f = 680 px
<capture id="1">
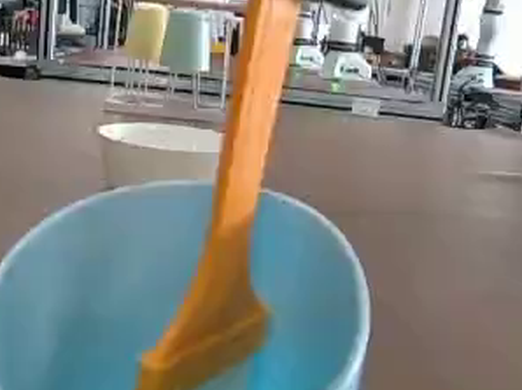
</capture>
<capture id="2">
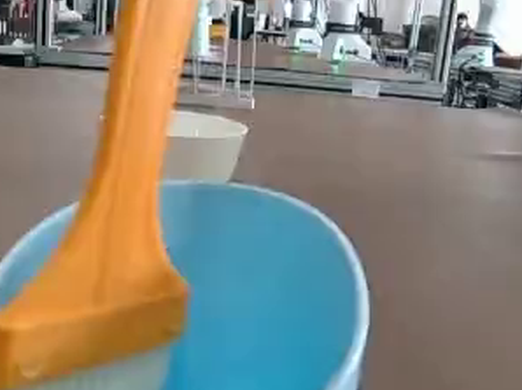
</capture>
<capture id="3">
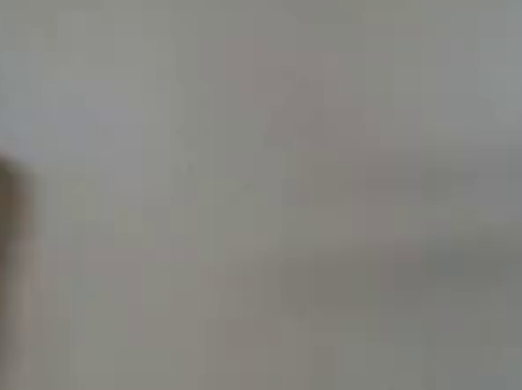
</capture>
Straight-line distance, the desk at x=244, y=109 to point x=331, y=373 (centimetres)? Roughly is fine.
24
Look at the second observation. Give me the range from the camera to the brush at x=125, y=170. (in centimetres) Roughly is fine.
10
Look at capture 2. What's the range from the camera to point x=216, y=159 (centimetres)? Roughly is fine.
52
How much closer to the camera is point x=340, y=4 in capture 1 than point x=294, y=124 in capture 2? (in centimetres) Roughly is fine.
79
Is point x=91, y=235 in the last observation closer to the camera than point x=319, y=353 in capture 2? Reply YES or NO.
NO.
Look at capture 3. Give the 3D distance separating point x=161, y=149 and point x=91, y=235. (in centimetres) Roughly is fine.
10
